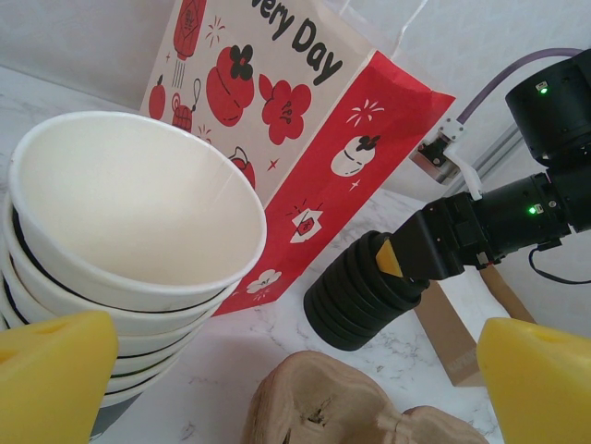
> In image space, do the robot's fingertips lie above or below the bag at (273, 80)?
In the picture, the robot's fingertips are below the bag at (273, 80).
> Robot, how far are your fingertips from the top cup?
The top cup is 117 mm away.
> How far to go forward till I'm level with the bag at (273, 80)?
That'd be 174 mm.
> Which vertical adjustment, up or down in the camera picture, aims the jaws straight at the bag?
Up.
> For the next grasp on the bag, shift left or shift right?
It's left for the bag.
